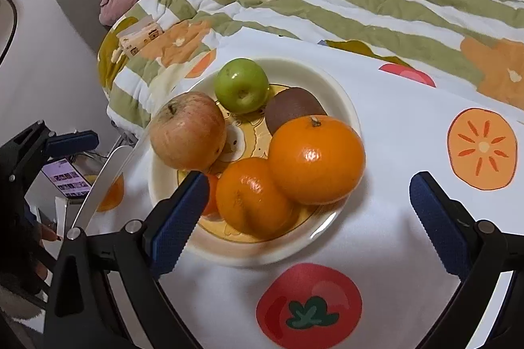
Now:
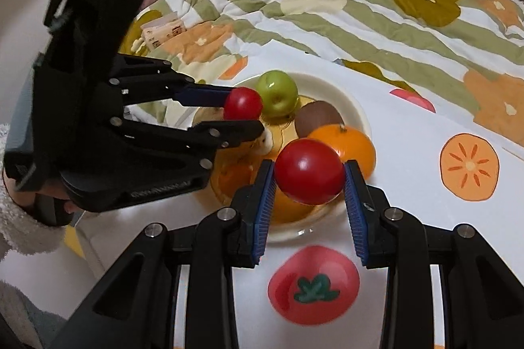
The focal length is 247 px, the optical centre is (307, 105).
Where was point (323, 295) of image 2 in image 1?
[320, 320]
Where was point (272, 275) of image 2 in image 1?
[258, 301]
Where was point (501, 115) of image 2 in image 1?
[506, 83]
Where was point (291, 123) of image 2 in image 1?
[263, 119]
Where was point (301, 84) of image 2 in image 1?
[272, 71]
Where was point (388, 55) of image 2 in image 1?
[376, 30]
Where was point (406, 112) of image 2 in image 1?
[401, 90]
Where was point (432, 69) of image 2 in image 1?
[425, 40]
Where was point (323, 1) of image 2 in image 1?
out of view
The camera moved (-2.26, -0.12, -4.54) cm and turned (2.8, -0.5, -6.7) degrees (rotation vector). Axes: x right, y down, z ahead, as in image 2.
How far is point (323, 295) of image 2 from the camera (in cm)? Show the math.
Same point in image 1: (320, 320)
Lens distortion: too large to triangulate
Depth by eye ≈ 16.7 cm
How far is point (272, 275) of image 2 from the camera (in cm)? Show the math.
Same point in image 1: (258, 301)
Lens distortion: too large to triangulate
Depth by eye ≈ 18.2 cm
